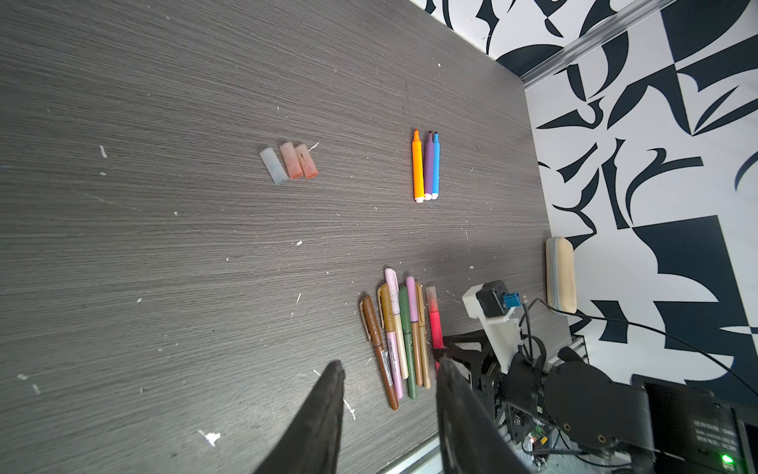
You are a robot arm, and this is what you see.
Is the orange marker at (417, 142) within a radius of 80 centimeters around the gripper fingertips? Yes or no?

yes

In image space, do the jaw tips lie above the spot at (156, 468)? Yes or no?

yes

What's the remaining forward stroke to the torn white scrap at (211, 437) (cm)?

7.1 centimeters

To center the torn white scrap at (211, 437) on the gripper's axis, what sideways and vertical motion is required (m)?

0.154 meters left, 0.171 meters down

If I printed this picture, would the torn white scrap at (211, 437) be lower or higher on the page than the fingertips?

lower

